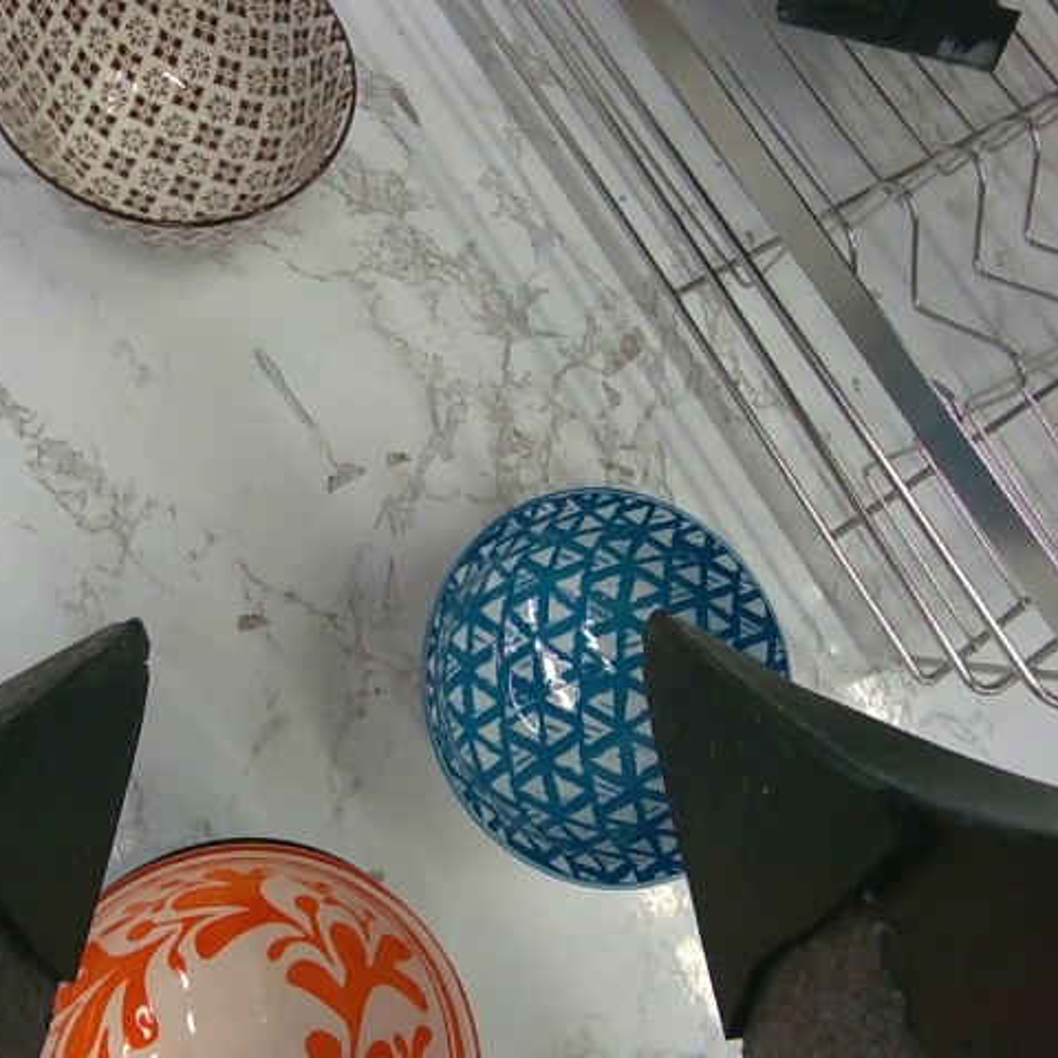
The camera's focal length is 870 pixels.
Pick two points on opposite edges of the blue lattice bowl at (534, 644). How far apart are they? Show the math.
True size: about 11.5 cm
Edge pixels: (502, 843), (677, 510)
Apparent size = sqrt((677 - 502)^2 + (843 - 510)^2) = 376 px
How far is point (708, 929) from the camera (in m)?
0.119
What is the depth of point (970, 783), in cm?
7.8
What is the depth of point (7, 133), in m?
0.252
